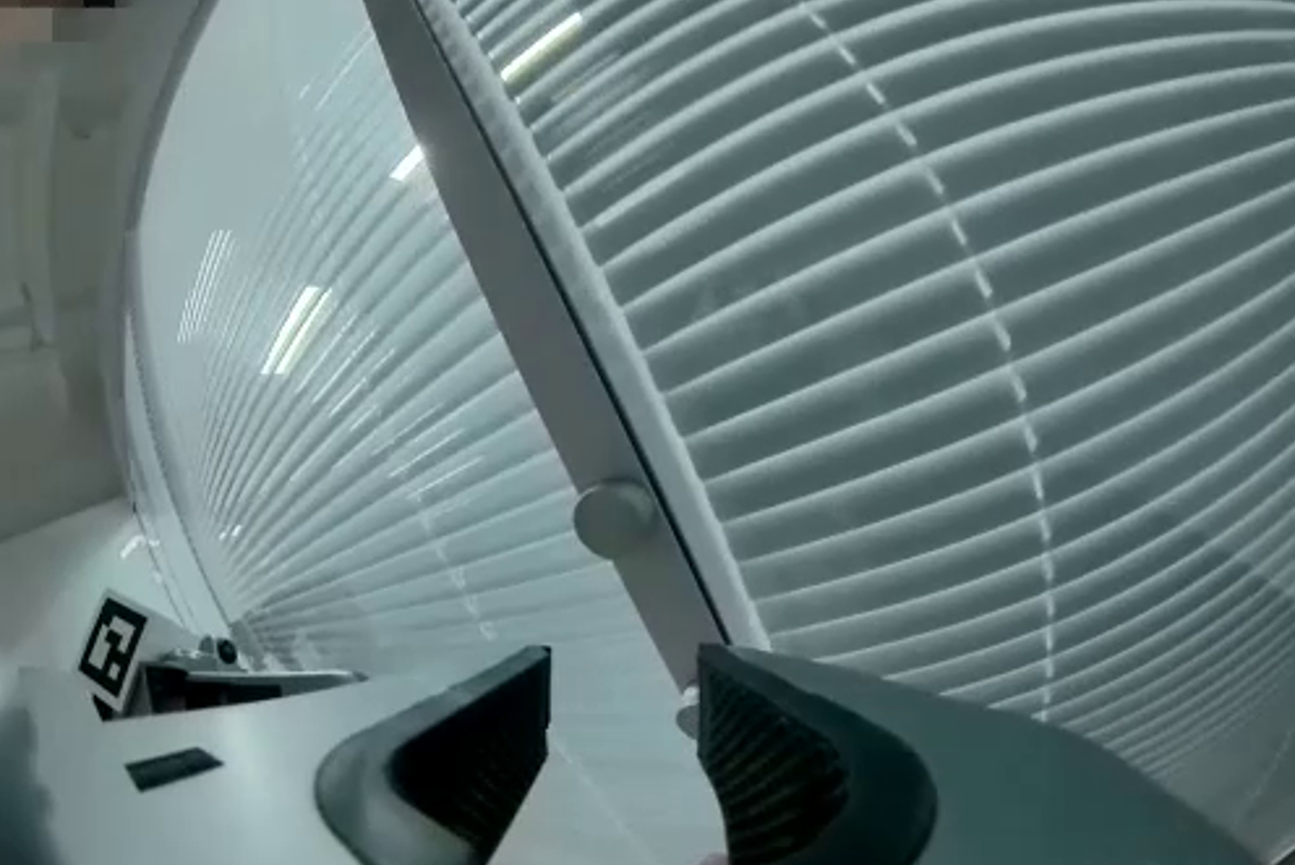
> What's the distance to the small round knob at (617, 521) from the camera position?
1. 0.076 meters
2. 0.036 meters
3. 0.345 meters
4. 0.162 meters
4. 0.162 meters
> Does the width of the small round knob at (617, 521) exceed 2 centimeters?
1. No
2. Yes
2. Yes
